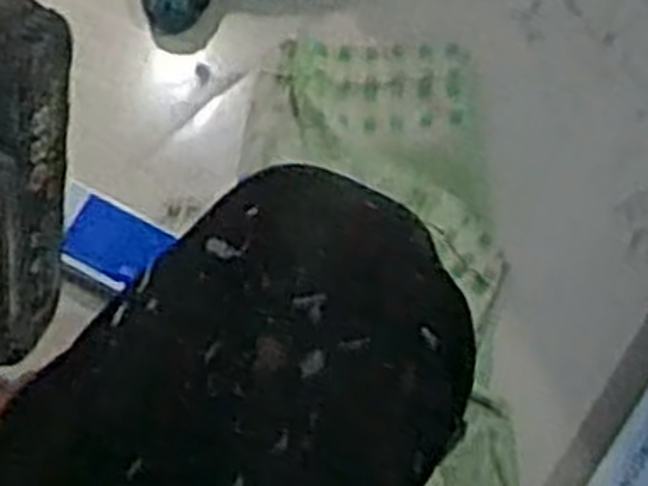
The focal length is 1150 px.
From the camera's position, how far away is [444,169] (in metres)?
0.93

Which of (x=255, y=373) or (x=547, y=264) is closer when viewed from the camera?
(x=255, y=373)

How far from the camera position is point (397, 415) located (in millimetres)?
486

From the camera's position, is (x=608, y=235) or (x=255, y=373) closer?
(x=255, y=373)

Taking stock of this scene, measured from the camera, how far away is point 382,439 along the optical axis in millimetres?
485

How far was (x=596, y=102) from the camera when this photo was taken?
3.196ft

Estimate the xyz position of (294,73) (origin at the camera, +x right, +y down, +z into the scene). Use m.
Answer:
(-0.024, -0.139, 0.943)

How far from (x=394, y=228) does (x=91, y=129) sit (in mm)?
574

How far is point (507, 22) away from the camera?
1025 mm

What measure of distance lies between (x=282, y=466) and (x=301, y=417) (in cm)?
2.1

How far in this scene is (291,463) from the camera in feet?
1.53

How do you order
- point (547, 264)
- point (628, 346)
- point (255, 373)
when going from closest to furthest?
point (255, 373)
point (628, 346)
point (547, 264)

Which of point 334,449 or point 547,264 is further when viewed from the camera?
point 547,264

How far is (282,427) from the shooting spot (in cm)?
46.2

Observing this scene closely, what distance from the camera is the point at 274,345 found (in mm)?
461

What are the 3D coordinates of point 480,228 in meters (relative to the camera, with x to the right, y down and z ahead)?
(0.121, -0.011, 0.888)

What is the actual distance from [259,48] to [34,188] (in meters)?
0.66

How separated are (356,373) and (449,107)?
0.49m

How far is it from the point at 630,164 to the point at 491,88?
15.1cm

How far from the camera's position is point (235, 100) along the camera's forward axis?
973 millimetres

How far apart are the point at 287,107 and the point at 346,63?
61 mm

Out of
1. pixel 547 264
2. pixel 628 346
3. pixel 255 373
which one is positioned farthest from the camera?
pixel 547 264

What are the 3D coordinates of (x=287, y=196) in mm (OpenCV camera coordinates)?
(-16, -20, 498)
